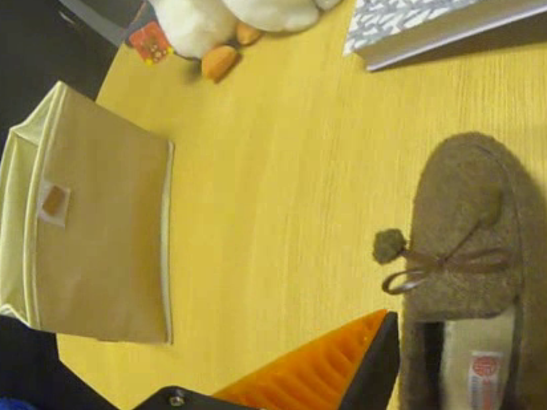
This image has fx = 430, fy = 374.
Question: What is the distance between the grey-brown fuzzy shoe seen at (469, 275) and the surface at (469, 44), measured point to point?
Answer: The straight-line distance between the grey-brown fuzzy shoe seen at (469, 275) and the surface at (469, 44) is 8.8 in.

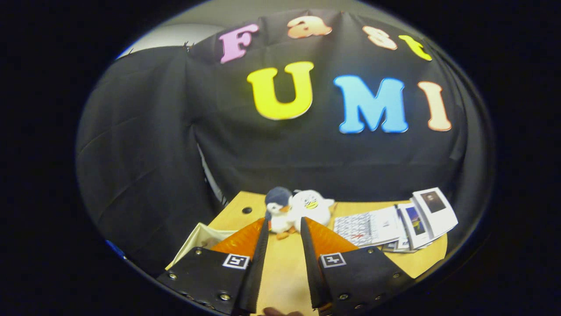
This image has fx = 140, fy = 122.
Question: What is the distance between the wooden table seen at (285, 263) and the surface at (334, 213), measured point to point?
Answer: The straight-line distance between the wooden table seen at (285, 263) and the surface at (334, 213) is 12.9 in.

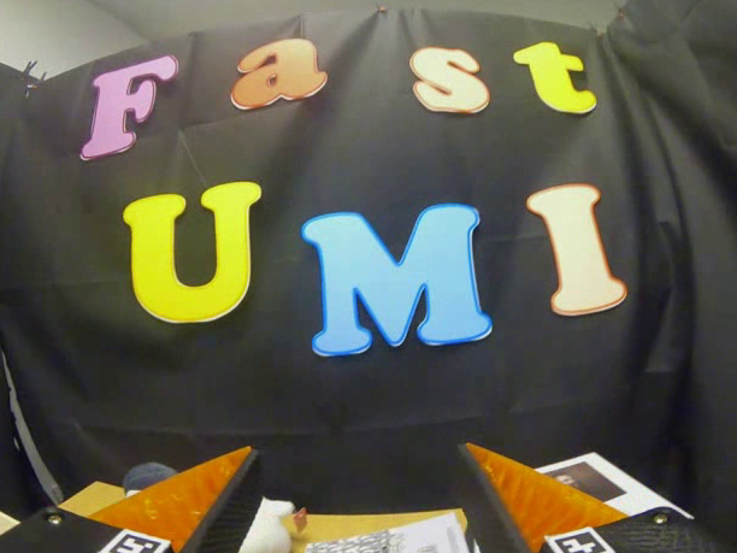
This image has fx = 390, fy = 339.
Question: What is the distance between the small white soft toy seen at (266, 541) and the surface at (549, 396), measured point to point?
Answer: The straight-line distance between the small white soft toy seen at (266, 541) and the surface at (549, 396) is 25.8 in.

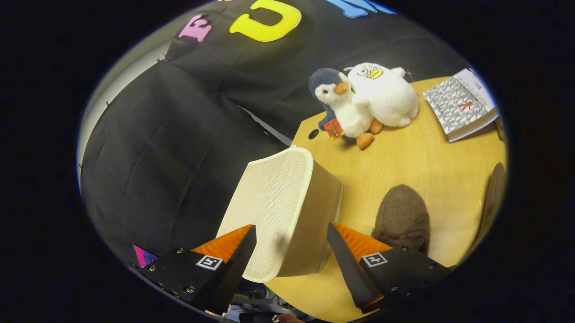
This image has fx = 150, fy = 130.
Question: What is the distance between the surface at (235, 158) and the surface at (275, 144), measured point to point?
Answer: The straight-line distance between the surface at (235, 158) and the surface at (275, 144) is 12.1 in.

